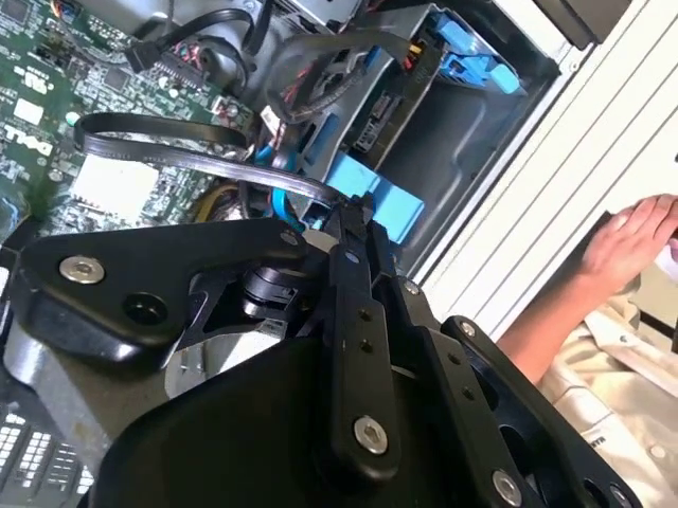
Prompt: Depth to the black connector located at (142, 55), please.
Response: The black connector located at (142, 55) is at a depth of 24.9 cm.

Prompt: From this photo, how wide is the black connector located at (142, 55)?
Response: The black connector located at (142, 55) is roughly 1.9 cm across.

